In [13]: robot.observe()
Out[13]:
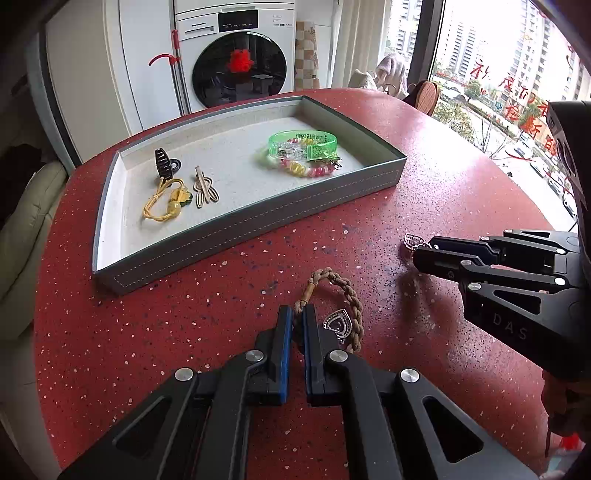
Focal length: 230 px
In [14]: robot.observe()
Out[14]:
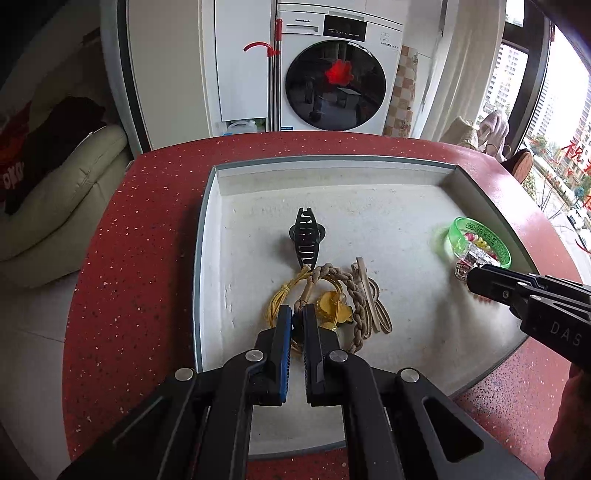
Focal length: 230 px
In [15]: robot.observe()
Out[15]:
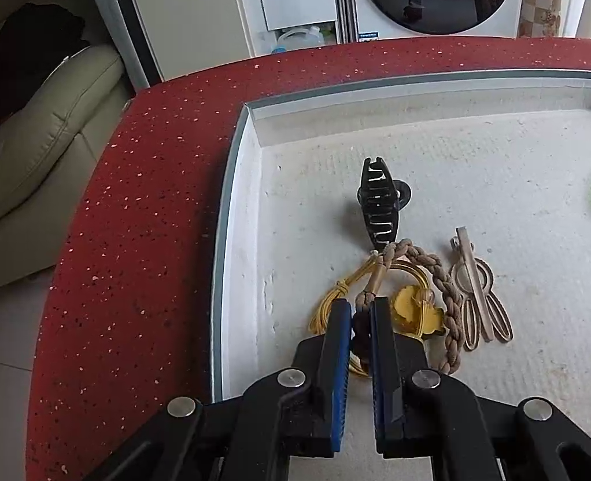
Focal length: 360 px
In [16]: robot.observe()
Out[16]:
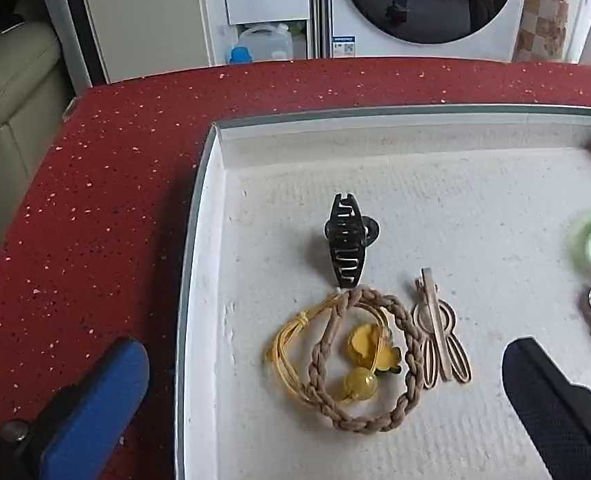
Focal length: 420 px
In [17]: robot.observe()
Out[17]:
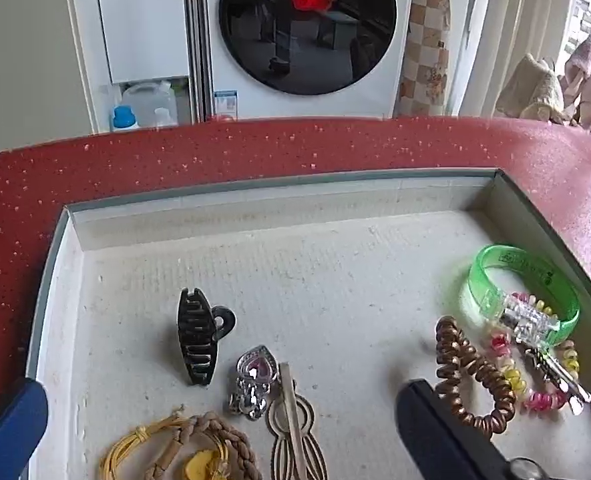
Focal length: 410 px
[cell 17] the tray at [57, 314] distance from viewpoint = 0.17 meters
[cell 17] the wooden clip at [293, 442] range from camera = 0.16 meters
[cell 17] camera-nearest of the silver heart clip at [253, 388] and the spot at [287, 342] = the silver heart clip at [253, 388]
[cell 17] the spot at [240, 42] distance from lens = 1.02 meters
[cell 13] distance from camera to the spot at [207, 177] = 0.21 meters
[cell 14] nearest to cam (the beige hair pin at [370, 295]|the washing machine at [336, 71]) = the beige hair pin
